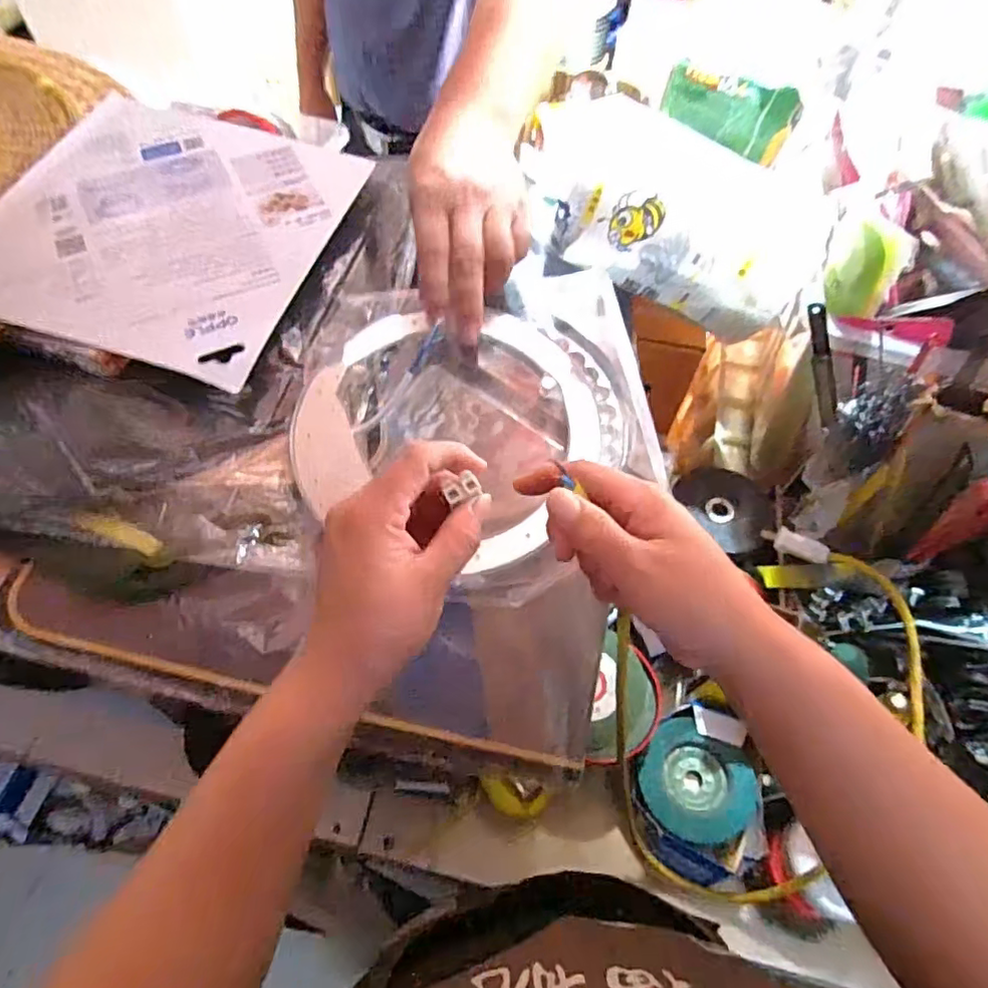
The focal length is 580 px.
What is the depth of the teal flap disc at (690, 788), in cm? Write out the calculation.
Edges: (647, 746), (755, 821)
Physical size across the view ≈ 11.5 cm
Apparent size = √((755 − 647)² + (821 − 746)²) = 131 px
Distance from the camera = focal length × physical size ÷ apparent size = 580 × 11.5 ÷ 131 = 50.9 cm
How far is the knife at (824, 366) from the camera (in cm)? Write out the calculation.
Edges: (814, 303), (830, 428)
Physical size across the view ≈ 8.6 cm
Apparent size = √((830 − 814)² + (428 − 303)²) = 126 px
Distance from the camera = focal length × physical size ÷ apparent size = 580 × 8.6 ÷ 126 = 39.6 cm
